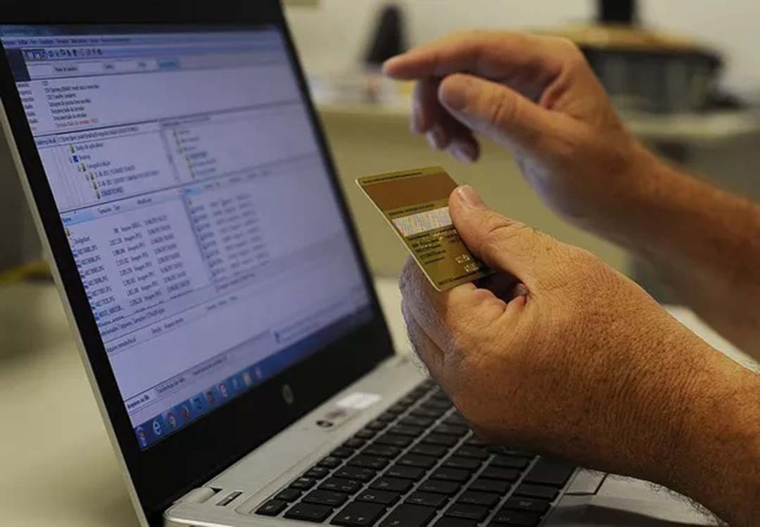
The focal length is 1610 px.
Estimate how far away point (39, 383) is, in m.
0.788
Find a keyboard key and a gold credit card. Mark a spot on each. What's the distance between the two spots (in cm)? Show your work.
Keyboard key: pixel (549, 473), depth: about 66.4 cm
Gold credit card: pixel (425, 222), depth: about 61.5 cm
Gap across the image: about 11.5 cm
Depth gap = 66.4 - 61.5 = 4.9 cm
Straight-line distance = sqrt(gap across the image^2 + depth gap^2) = sqrt(11.5^2 + 4.9^2) = 12.5 cm
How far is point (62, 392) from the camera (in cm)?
77.9
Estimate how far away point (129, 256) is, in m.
0.641
